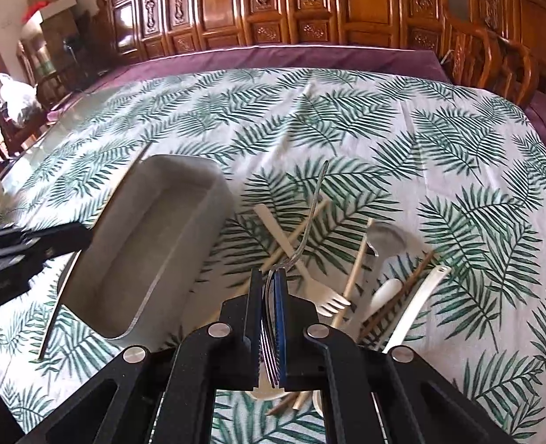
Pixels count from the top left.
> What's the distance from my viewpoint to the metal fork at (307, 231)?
Approx. 26.9 centimetres.
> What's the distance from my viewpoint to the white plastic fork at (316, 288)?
Approx. 23.3 centimetres.
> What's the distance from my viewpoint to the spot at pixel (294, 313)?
Approx. 9.2 centimetres.
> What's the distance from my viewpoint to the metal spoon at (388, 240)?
Approx. 25.2 centimetres.
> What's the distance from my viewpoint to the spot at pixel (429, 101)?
Approx. 40.3 centimetres.
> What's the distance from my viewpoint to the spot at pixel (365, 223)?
Approx. 27.0 centimetres.
